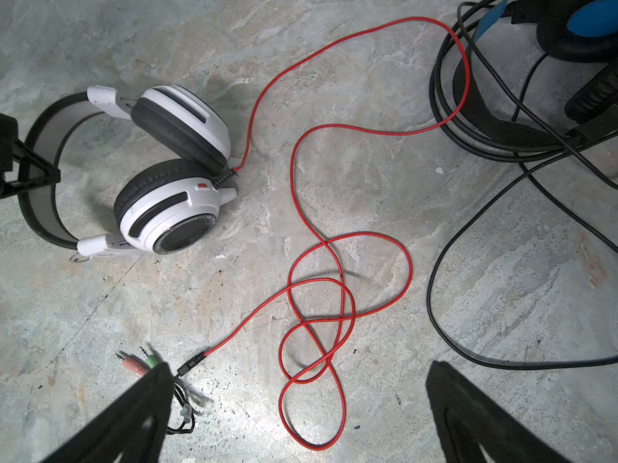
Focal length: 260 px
Input: Which one is deeper in the image, the spot at pixel [81, 68] or the spot at pixel [347, 398]?
Output: The spot at pixel [81, 68] is the farther one.
Input: What's the distance between the spot at pixel [493, 89] and the spot at pixel [82, 209]?
Output: That's roughly 53.6 centimetres.
Input: How much is the distance from the spot at pixel [256, 262] to the spot at pixel [591, 224]?
Output: roughly 36.4 centimetres
Input: What's the distance from my viewpoint to the spot at pixel [493, 89]?
Output: That's 32.0 centimetres.
Input: Does the gap between the lens and the spot at pixel [82, 209] exceed 13 centimetres?
Output: yes
Input: How far is the spot at pixel [256, 262] from me, looking through this camera?
Output: About 30.5 centimetres from the camera.
Input: What depth does the camera see the spot at pixel [34, 360] at?
Output: Roughly 30.3 centimetres.
